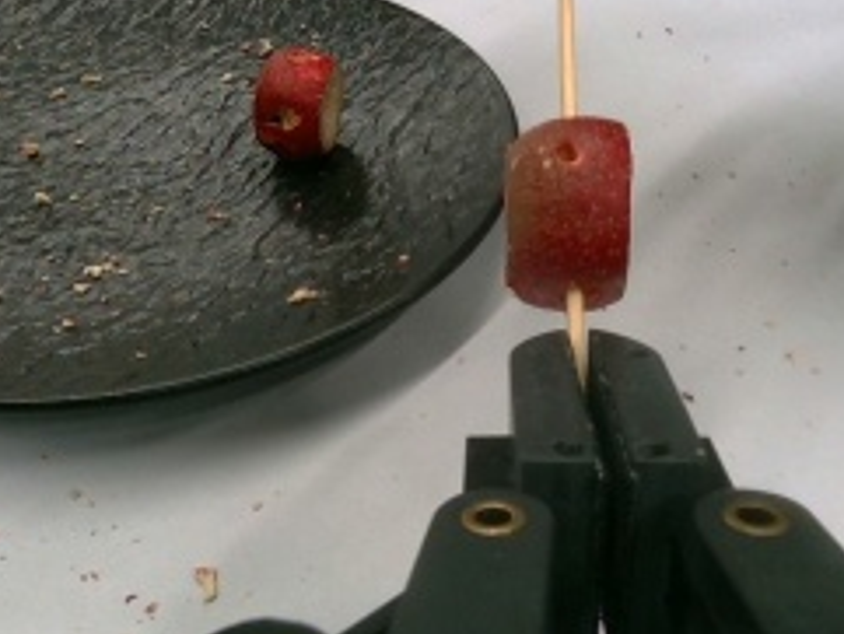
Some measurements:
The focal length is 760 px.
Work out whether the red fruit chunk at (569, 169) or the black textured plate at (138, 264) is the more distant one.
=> black textured plate
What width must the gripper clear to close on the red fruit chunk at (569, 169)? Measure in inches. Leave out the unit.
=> 0.6
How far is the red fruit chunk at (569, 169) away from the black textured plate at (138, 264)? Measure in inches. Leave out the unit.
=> 5.4
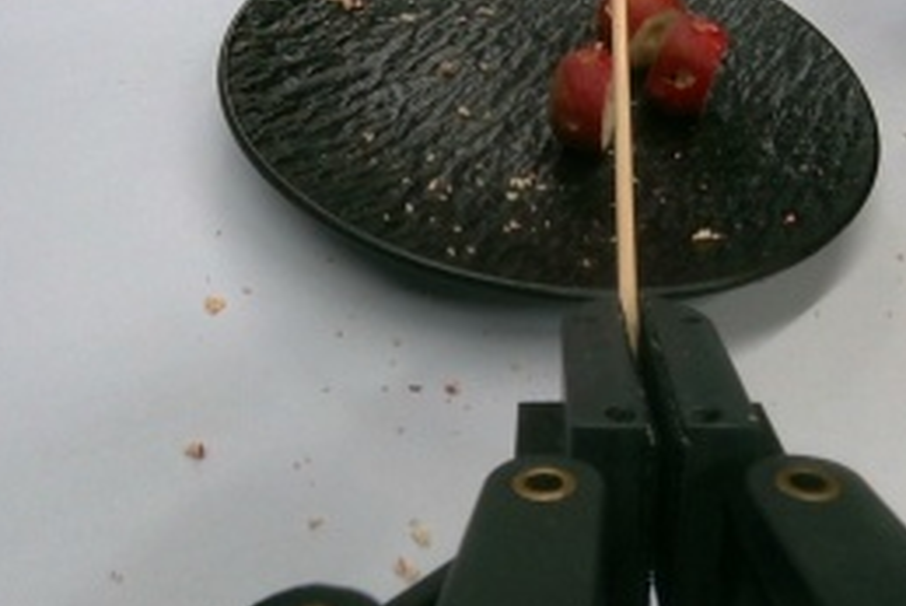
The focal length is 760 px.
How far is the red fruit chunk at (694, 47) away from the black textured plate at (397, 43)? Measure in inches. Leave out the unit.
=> 4.0
